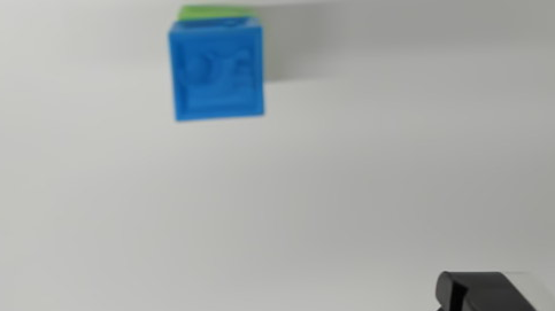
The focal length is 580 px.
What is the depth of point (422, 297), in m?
0.50
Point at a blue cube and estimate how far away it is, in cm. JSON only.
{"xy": [215, 53], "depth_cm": 33.5}
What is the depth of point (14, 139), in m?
0.46
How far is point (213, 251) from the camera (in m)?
0.49
